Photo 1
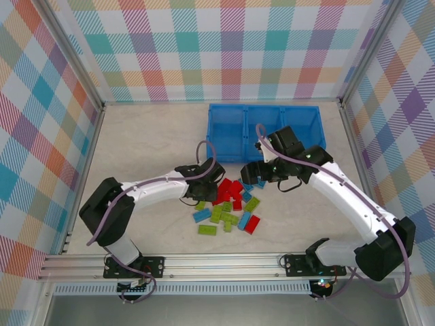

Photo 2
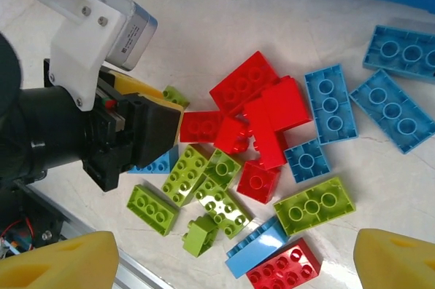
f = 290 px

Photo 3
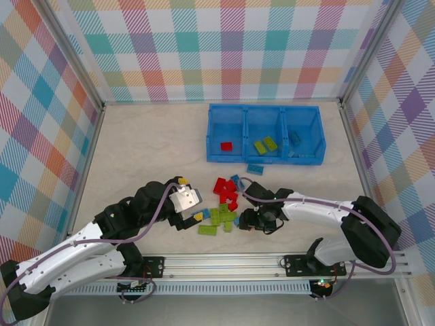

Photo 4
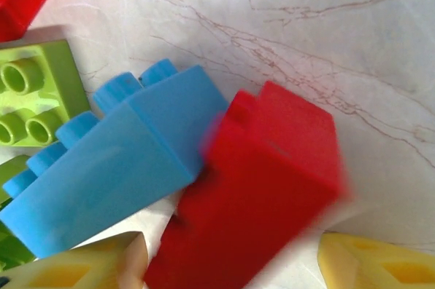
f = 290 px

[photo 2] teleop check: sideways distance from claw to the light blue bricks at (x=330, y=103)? 8.3 centimetres right.
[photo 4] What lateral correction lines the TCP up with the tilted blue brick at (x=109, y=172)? 2.6 centimetres left.
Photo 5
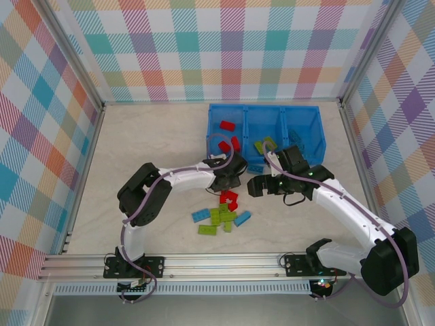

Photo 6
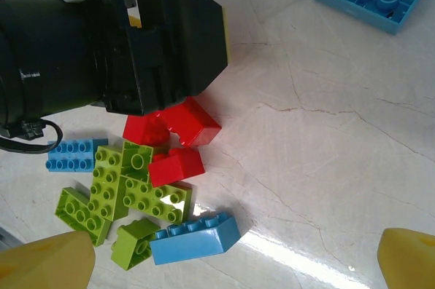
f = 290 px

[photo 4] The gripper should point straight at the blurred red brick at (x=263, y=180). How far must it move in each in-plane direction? 0.4 centimetres right, then 4.4 centimetres up.
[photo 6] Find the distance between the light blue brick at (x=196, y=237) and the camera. 20.9 centimetres.
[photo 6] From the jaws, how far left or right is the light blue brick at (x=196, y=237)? 2.6 centimetres left.
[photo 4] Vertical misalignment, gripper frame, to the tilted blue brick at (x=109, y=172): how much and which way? 4.0 centimetres up.
